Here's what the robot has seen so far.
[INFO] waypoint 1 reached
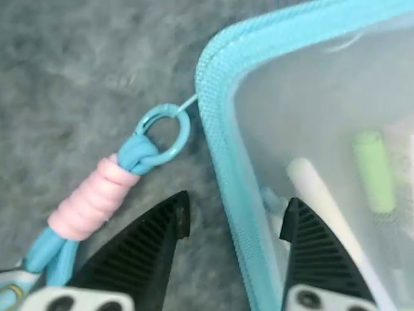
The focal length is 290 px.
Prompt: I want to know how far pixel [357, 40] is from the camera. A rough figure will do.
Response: 12cm

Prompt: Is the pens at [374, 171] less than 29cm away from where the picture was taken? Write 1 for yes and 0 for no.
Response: 1

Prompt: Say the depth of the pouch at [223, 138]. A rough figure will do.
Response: 11cm

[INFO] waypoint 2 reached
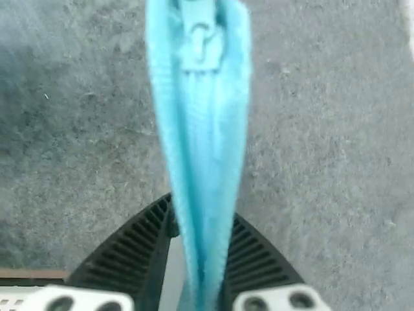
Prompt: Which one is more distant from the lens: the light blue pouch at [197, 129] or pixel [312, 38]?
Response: pixel [312, 38]

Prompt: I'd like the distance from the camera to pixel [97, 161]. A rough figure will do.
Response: 27cm

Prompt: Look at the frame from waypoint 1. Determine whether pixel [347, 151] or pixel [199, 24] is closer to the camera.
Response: pixel [199, 24]

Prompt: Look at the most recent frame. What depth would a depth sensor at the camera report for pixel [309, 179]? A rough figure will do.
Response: 36cm

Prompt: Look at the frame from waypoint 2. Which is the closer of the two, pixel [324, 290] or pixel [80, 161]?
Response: pixel [80, 161]

